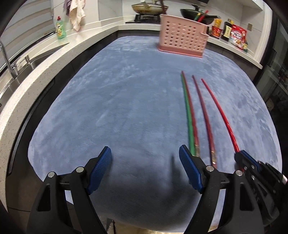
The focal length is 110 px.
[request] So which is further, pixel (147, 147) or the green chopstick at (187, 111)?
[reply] The green chopstick at (187, 111), by depth.
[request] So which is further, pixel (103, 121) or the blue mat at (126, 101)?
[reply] The blue mat at (126, 101), by depth.
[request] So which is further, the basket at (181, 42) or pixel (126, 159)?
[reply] The basket at (181, 42), by depth.
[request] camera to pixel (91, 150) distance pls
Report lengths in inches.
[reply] About 5.5 inches from the camera.
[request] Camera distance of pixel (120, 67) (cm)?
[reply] 26.7 centimetres, roughly.
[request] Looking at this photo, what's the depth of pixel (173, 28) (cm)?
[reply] Maybe 27.5 centimetres.
